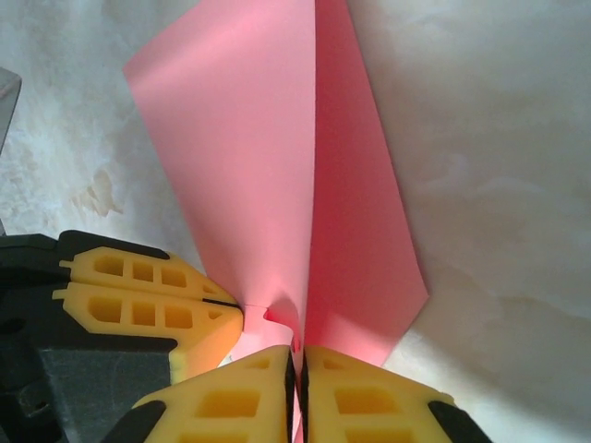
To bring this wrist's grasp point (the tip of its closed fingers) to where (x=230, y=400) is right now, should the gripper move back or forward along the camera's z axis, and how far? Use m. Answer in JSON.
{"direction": "back", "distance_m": 0.021}

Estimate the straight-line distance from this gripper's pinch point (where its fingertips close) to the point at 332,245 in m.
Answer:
0.032

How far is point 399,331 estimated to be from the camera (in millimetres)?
97

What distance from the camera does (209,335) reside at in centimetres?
12.5

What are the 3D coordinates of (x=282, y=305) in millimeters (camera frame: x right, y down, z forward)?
(-5, 28, 127)

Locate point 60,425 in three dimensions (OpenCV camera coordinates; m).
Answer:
(-0.074, 0.063, 0.113)

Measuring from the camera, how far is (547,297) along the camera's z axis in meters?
0.073

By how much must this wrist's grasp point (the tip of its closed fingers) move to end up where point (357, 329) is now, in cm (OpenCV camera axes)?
(1.7, -0.6, 1.0)

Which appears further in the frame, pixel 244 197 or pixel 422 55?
pixel 244 197

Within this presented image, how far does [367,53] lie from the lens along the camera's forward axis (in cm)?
8.3

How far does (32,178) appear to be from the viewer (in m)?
0.308

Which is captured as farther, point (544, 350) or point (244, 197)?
point (244, 197)

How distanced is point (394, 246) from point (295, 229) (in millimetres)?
33

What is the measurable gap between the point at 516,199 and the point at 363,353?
0.192 feet

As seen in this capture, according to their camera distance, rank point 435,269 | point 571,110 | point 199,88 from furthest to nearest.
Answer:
point 199,88 → point 435,269 → point 571,110

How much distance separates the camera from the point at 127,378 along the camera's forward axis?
0.362ft

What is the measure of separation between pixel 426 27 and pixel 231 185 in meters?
0.077

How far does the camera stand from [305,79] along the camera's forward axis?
0.304ft

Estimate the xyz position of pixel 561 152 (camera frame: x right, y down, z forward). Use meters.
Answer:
(0.048, -0.013, 0.064)

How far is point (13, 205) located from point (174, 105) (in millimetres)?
366

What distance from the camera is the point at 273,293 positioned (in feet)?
0.421

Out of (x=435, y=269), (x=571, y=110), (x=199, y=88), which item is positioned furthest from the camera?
(x=199, y=88)

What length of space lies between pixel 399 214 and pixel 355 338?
4.0 cm

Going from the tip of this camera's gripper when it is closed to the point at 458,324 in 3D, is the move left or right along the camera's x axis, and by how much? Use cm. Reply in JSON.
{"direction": "right", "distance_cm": 3.9}

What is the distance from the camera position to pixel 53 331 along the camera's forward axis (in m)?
0.099

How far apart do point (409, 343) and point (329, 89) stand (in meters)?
0.070
